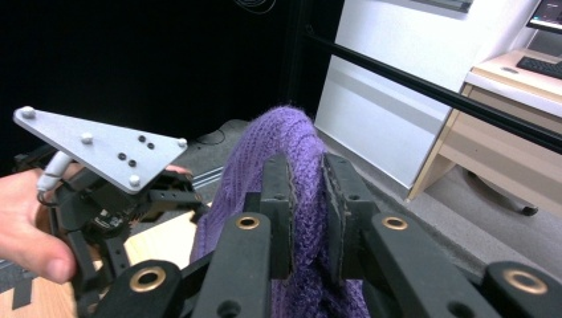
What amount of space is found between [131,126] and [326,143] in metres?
1.128

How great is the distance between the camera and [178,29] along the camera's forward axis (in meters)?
1.208

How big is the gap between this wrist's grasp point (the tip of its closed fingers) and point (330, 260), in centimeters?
3.5

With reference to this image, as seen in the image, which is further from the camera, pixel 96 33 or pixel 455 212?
pixel 455 212

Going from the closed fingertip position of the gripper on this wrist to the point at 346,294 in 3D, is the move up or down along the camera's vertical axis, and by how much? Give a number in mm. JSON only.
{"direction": "down", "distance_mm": 37}

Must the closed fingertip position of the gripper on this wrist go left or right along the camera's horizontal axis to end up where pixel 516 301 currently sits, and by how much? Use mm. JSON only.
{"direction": "right", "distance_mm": 32}

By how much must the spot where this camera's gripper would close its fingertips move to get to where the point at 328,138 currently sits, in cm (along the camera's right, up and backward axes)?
(29.5, 13.6, -173.2)

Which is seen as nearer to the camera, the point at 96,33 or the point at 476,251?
the point at 96,33

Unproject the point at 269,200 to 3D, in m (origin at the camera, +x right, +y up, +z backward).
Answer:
(-0.003, -0.011, -0.077)

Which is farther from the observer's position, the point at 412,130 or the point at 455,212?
the point at 455,212

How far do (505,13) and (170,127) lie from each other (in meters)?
1.498

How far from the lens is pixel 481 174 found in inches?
48.54

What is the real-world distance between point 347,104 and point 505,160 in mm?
783

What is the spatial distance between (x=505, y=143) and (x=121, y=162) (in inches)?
53.96

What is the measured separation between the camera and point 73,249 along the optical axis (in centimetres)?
18.4

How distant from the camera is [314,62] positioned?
1354mm

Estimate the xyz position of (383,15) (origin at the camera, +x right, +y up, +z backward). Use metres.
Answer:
(0.468, 0.652, -1.300)

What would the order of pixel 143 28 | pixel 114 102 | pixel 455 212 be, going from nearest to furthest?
pixel 143 28, pixel 114 102, pixel 455 212

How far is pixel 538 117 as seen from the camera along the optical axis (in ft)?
3.294

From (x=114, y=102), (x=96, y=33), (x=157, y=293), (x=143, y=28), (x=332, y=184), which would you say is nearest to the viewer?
(x=157, y=293)

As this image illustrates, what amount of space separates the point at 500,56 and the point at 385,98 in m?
0.498

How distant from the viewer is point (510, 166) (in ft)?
3.741

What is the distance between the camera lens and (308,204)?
0.310ft

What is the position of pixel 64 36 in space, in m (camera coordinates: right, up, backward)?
(-0.728, 0.412, -0.963)

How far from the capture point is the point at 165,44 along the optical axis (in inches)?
47.49

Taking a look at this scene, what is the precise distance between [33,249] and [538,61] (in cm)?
165.3

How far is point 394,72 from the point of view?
104.8 cm
